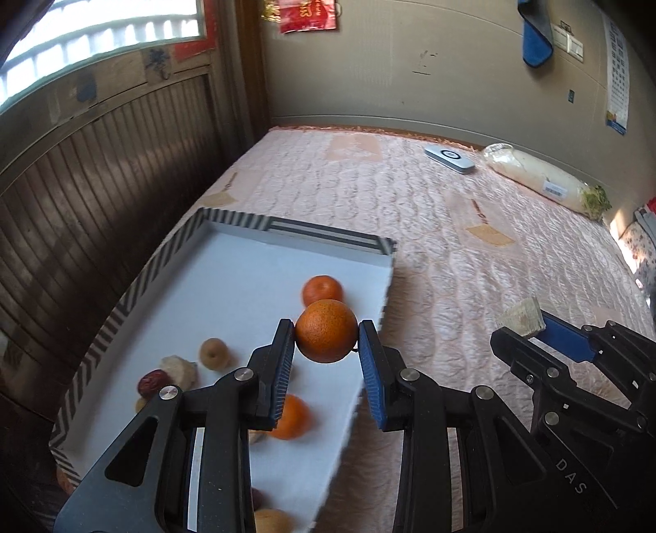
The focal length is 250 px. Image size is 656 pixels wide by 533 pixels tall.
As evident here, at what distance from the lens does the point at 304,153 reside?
438 mm

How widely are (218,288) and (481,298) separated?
0.856ft

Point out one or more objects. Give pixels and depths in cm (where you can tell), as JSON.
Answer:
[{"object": "striped tray", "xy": [254, 223], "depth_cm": 25.7}, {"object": "small brownish round fruit", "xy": [213, 353], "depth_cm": 16.5}, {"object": "dark wooden panel", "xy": [102, 172]}, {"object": "dark red fruit", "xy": [151, 382], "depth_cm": 13.5}, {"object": "pink quilted bed cover", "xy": [451, 254], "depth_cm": 25.7}]

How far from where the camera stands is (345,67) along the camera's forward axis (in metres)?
0.556

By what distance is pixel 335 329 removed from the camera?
0.111 meters

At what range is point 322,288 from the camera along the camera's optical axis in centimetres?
19.4

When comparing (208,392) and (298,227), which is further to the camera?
(298,227)

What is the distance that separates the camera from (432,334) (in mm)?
194

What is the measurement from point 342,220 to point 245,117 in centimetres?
54.5

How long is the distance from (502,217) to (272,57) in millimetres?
737

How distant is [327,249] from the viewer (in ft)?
0.821

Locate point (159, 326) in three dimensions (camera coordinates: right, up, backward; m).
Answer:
(-0.159, -0.057, -0.202)

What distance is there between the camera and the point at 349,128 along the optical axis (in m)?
0.537

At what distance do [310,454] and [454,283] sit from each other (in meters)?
0.200

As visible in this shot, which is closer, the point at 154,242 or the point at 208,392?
the point at 208,392

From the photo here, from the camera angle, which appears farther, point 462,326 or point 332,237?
point 332,237

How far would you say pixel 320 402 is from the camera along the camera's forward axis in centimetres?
16.2

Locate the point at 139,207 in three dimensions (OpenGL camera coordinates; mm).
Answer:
(-324, 107, -346)
